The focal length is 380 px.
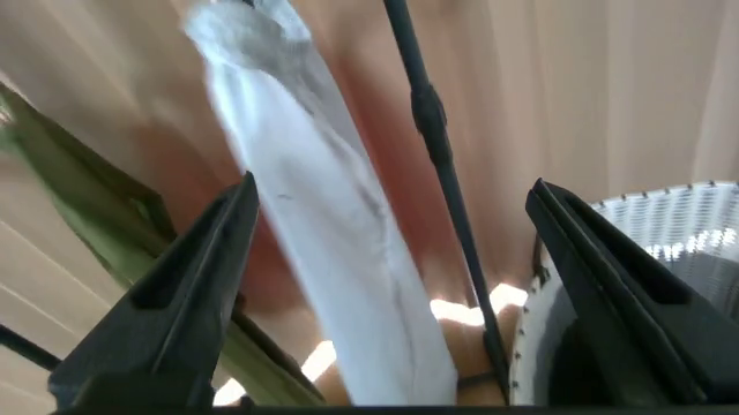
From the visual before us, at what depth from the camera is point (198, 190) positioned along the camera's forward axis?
66.8 centimetres

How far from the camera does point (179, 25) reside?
50.5cm

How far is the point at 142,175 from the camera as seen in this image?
0.626 m

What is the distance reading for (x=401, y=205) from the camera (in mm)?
812

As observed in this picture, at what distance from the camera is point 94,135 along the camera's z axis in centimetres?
56.6

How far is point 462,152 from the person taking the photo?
737 mm
